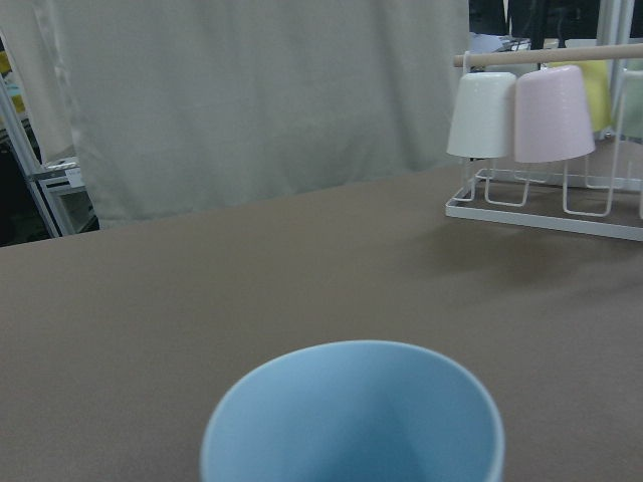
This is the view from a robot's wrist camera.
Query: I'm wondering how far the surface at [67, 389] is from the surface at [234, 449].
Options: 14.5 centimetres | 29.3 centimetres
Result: 29.3 centimetres
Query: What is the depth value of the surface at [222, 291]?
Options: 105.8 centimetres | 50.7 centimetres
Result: 50.7 centimetres
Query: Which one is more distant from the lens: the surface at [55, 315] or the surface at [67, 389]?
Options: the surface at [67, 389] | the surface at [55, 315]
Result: the surface at [55, 315]
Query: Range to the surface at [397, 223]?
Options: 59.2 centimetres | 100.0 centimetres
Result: 59.2 centimetres
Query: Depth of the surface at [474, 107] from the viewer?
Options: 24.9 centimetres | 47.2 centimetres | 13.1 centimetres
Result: 47.2 centimetres
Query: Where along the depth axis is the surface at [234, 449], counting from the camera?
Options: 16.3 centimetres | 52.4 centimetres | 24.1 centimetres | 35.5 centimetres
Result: 16.3 centimetres
